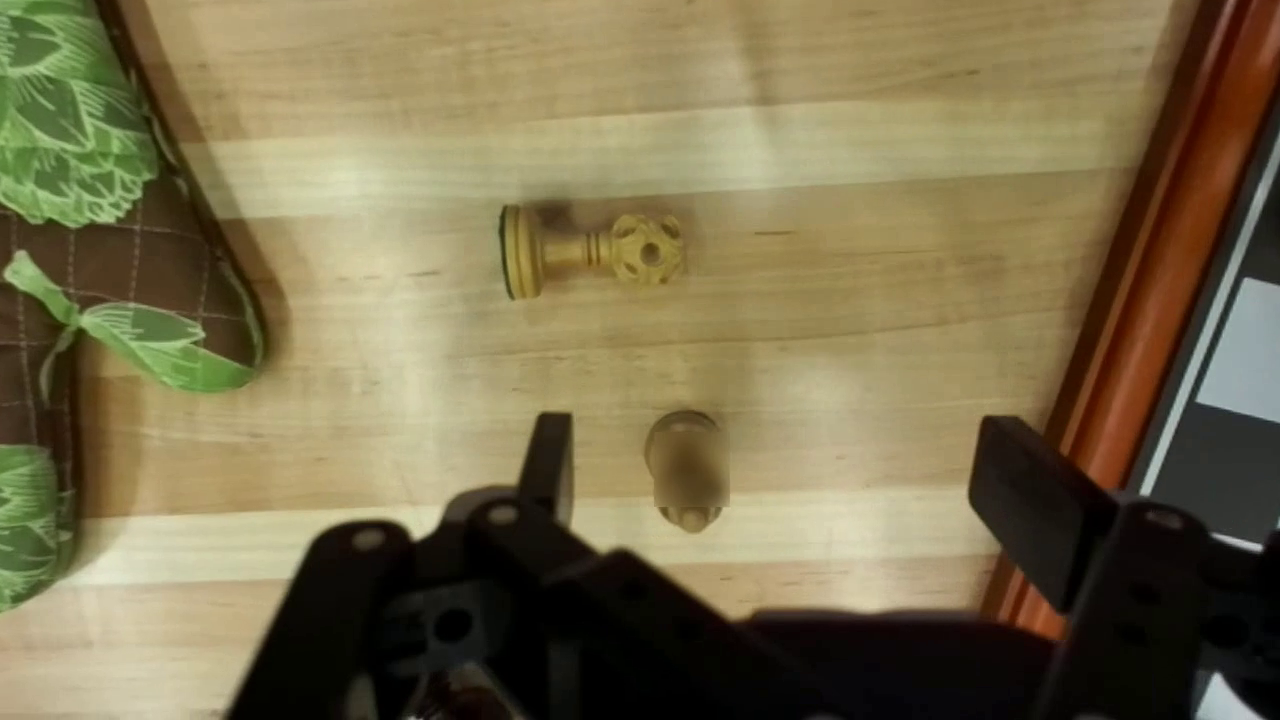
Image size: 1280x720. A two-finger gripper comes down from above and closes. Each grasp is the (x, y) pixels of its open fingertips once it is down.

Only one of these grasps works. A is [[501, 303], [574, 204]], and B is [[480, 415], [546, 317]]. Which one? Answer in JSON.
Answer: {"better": "A", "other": "finger_hits_object"}

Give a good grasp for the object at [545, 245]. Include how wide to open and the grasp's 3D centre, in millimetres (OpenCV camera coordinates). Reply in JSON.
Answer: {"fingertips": [[497, 261], [697, 236]], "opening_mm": 66, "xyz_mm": [-14, -37, 241]}

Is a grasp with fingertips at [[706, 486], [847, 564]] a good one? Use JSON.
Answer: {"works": false, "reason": "finger_hits_object"}

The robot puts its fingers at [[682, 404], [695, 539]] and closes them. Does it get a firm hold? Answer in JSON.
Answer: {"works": true}

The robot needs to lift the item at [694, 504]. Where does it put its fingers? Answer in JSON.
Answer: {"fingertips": [[620, 464], [755, 454]]}

